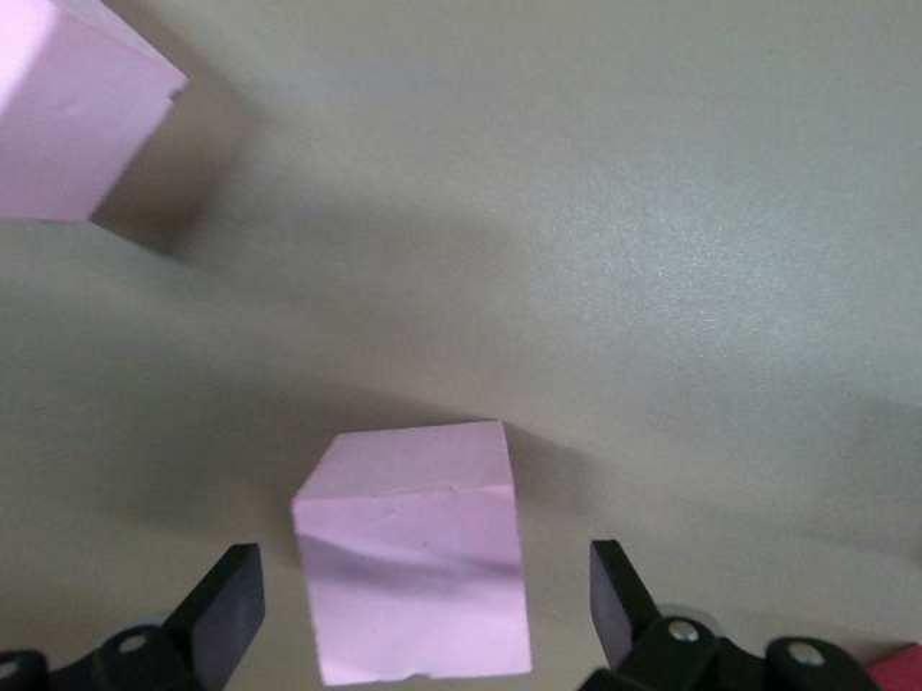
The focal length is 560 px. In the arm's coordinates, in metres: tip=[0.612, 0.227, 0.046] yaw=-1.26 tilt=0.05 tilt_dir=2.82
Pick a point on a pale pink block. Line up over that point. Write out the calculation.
Pale pink block: at (414, 566)
Going straight down, the gripper lands at: (427, 550)
Error right in the picture ≈ -0.002 m
Error up in the picture ≈ 0.000 m
Picture right, in the arm's axes = (cos(yaw), sin(yaw)) = (cos(-1.26), sin(-1.26)) = (0.306, -0.952)
Picture up, in the arm's axes = (-sin(yaw), cos(yaw)) = (0.952, 0.306)
Move = error right × picture right + error up × picture up = -0.002 × (0.306, -0.952) + 0.000 × (0.952, 0.306) = (-0.001, 0.002) m
Goal = tip + move = (0.612, 0.227) + (-0.001, 0.002) = (0.611, 0.229) m
Distance to move = √((-0.001)² + 0.002²) = 0.002 m
Lined up before moving (within 0.02 m)? 0.002 < 0.02, so yes
